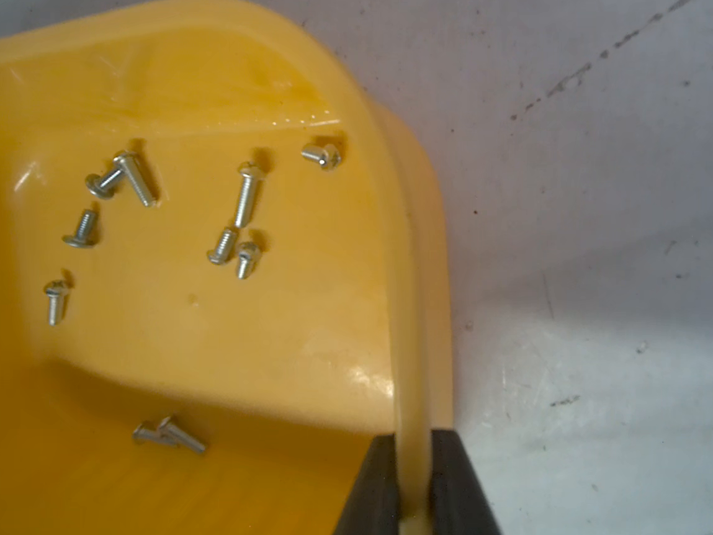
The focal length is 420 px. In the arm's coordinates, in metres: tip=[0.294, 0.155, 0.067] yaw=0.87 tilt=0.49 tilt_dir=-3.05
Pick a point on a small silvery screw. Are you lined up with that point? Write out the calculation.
Small silvery screw: at (324, 154)
Going straight down, the gripper lands at: (469, 355)
Error right in the picture ≈ -0.051 m
Error up in the picture ≈ 0.065 m
Picture right, in the arm's axes = (cos(yaw), sin(yaw)) = (cos(0.87), sin(0.87)) = (0.645, 0.764)
Picture up, in the arm's axes = (-sin(yaw), cos(yaw)) = (-0.764, 0.645)
Move = error right · picture right + error up · picture up = -0.051 · (0.645, 0.764) + 0.065 · (-0.764, 0.645) = (-0.083, 0.003) m
Target = tip + move = (0.294, 0.155) + (-0.083, 0.003) = (0.211, 0.158) m
Distance to move = √((-0.083)² + 0.003²) = 0.083 m
Lined up (within 0.02 m)? 0.083 ≥ 0.02, so no
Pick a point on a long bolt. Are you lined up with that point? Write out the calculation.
Long bolt: at (125, 161)
Going straight down, the gripper lands at: (469, 355)
Error right in the picture ≈ -0.148 m
Error up in the picture ≈ 0.062 m
Picture right, in the arm's axes = (cos(yaw), sin(yaw)) = (cos(0.87), sin(0.87)) = (0.645, 0.764)
Picture up, in the arm's axes = (-sin(yaw), cos(yaw)) = (-0.764, 0.645)
Move = error right · picture right + error up · picture up = -0.148 · (0.645, 0.764) + 0.062 · (-0.764, 0.645) = (-0.143, -0.073) m
Target = tip + move = (0.294, 0.155) + (-0.143, -0.073) = (0.151, 0.082) m
Distance to move = √((-0.143)² + (-0.073)²) = 0.161 m
Lined up (within 0.02 m)? 0.161 ≥ 0.02, so no
